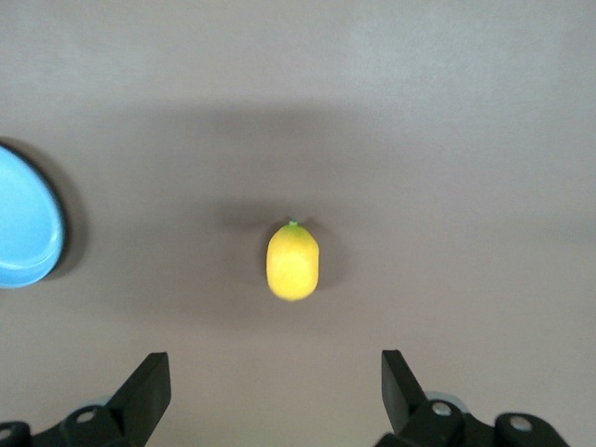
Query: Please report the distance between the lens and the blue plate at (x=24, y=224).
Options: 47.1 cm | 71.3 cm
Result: 47.1 cm
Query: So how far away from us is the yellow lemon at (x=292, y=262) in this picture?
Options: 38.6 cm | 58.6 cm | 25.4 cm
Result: 38.6 cm
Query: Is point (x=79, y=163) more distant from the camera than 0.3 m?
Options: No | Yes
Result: Yes
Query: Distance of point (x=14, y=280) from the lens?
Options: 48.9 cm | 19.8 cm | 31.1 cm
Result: 48.9 cm
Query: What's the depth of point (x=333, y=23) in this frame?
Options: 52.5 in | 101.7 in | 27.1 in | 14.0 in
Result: 14.0 in
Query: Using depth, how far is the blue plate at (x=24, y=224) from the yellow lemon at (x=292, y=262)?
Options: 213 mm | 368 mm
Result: 368 mm
